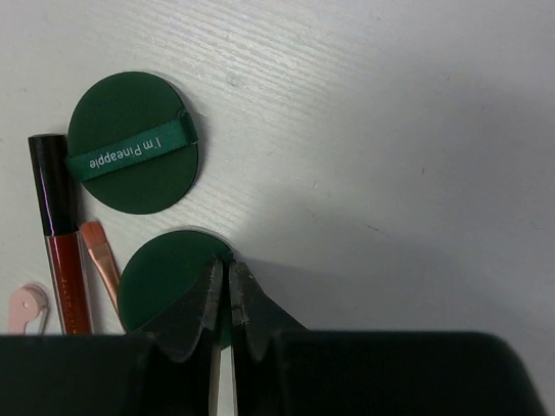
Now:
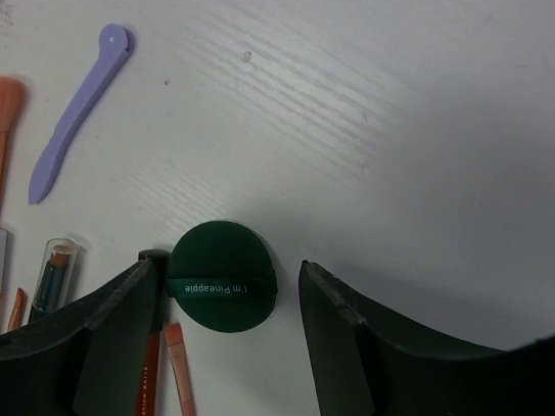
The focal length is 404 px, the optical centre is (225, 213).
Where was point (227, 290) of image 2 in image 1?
[137, 151]
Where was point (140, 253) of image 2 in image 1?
[30, 138]
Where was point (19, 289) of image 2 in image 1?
out of view
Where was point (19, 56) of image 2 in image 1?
out of view
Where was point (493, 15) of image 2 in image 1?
out of view
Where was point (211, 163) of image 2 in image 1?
[92, 5]
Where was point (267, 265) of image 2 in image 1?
[178, 108]
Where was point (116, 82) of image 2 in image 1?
out of view
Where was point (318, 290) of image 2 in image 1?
on the gripper
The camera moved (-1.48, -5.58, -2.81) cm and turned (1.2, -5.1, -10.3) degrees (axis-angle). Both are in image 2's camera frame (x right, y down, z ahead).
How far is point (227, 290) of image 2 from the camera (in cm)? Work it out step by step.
Same point in image 1: (137, 151)
Lens distortion: small
With the camera's turn undone = (137, 151) rotated by (-1.2, 5.1, 10.3) degrees = (186, 149)
Disparity in y = 149 - 290 = -141 px
Pixels from centre = 149 - 213 = -64 px
Depth = (focal length * move down - pixels from centre * move ahead) / disparity = (404 * (-5.58) - (-64) * (-2.81)) / (-141) = (-2254.32 - 179.84) / (-141) = -2434.16 / (-141) = 17.3 cm
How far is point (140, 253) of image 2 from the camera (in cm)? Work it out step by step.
Same point in image 1: (30, 138)
Lens distortion: small
With the camera's turn undone = (30, 138) rotated by (-1.2, 5.1, 10.3) degrees = (88, 120)
Disparity in y = 120 - 253 = -133 px
Pixels from centre = 120 - 213 = -93 px
Depth = (focal length * move down - pixels from centre * move ahead) / disparity = (404 * (-5.58) - (-93) * (-2.81)) / (-133) = (-2254.32 - 261.33) / (-133) = -2515.65 / (-133) = 18.9 cm
